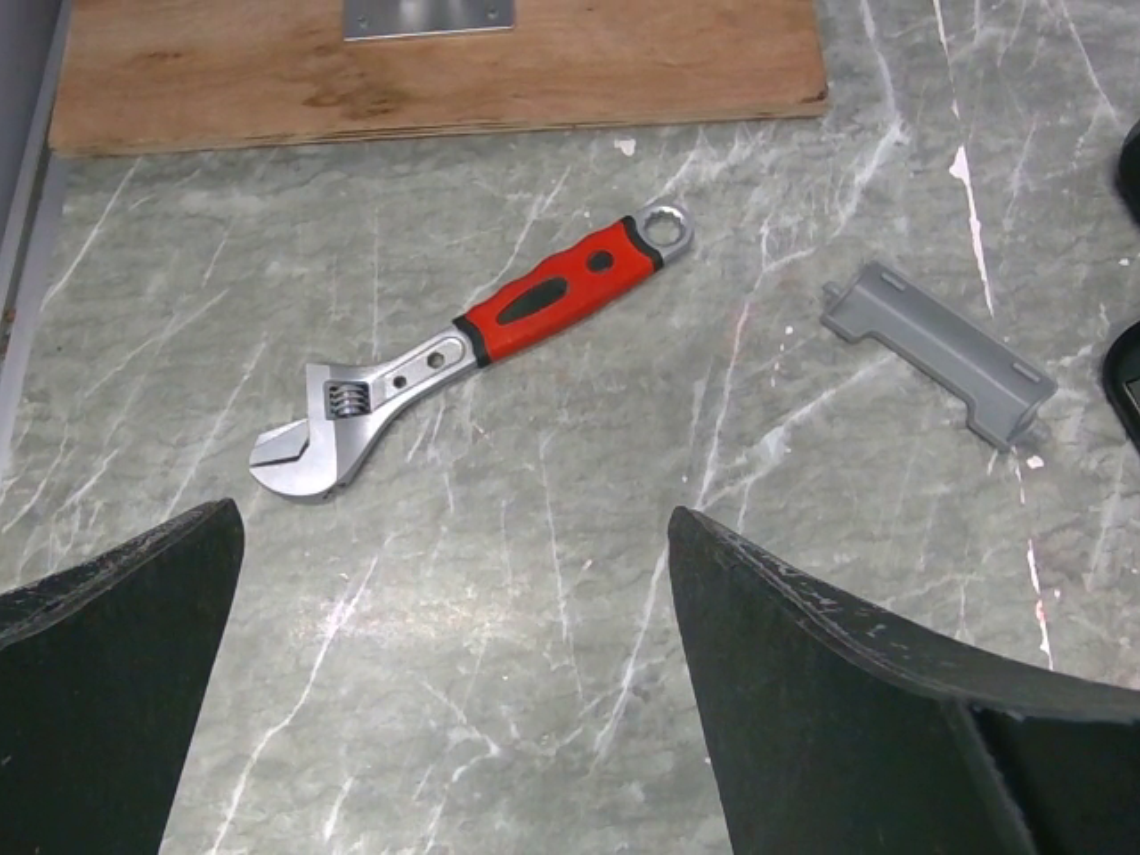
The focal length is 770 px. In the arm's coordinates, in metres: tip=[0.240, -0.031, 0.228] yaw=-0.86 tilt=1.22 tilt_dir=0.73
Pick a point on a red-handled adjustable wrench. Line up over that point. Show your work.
Red-handled adjustable wrench: pixel (309, 455)
Spot straight below the gripper: (491, 622)
Gap right in the picture ≈ -0.089 m
Gap up in the picture ≈ 0.078 m
Picture right, in the arm's axes = (cos(yaw), sin(yaw)) = (cos(-0.86), sin(-0.86)) = (0.652, -0.758)
Picture up, in the arm's axes = (-sin(yaw), cos(yaw)) = (0.758, 0.652)
Move = gap right × picture right + gap up × picture up = -0.089 × (0.652, -0.758) + 0.078 × (0.758, 0.652) = (0.001, 0.118) m
Target = tip + move = (0.240, -0.031) + (0.001, 0.118) = (0.241, 0.087) m
Length of the move = √(0.001² + 0.118²) = 0.118 m
Lined up before the move (within 0.02 m)? 0.118 ≥ 0.02, so no
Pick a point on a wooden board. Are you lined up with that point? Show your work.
Wooden board: pixel (193, 75)
Spot straight below the gripper: (491, 622)
Gap right in the picture ≈ -0.176 m
Gap up in the picture ≈ 0.307 m
Picture right, in the arm's axes = (cos(yaw), sin(yaw)) = (cos(-0.86), sin(-0.86)) = (0.652, -0.758)
Picture up, in the arm's axes = (-sin(yaw), cos(yaw)) = (0.758, 0.652)
Move = gap right × picture right + gap up × picture up = -0.176 × (0.652, -0.758) + 0.307 × (0.758, 0.652) = (0.118, 0.334) m
Target = tip + move = (0.240, -0.031) + (0.118, 0.334) = (0.358, 0.303) m
Length of the move = √(0.118² + 0.334²) = 0.354 m
Lined up (within 0.02 m)? 0.354 ≥ 0.02, so no
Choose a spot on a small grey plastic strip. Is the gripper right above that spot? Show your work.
Small grey plastic strip: pixel (880, 310)
Spot straight below the gripper: (491, 622)
Gap right in the picture ≈ 0.192 m
Gap up in the picture ≈ 0.150 m
Picture right, in the arm's axes = (cos(yaw), sin(yaw)) = (cos(-0.86), sin(-0.86)) = (0.652, -0.758)
Picture up, in the arm's axes = (-sin(yaw), cos(yaw)) = (0.758, 0.652)
Move = gap right × picture right + gap up × picture up = 0.192 × (0.652, -0.758) + 0.150 × (0.758, 0.652) = (0.239, -0.048) m
Target = tip + move = (0.240, -0.031) + (0.239, -0.048) = (0.479, -0.079) m
Length of the move = √(0.239² + (-0.048)²) = 0.244 m
Lined up (within 0.02 m)? 0.244 ≥ 0.02, so no
